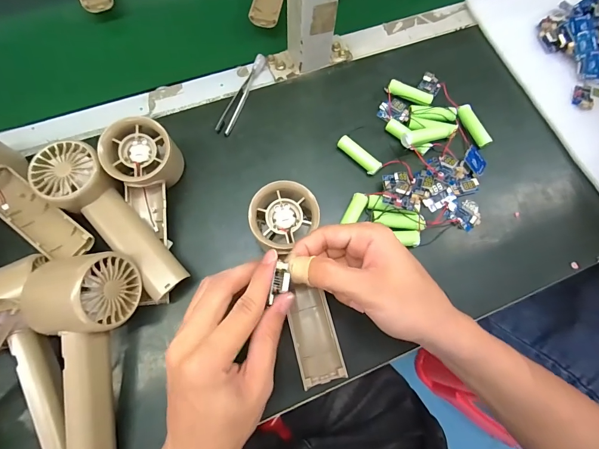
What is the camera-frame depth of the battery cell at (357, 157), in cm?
34.3
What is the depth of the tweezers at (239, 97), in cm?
36.2
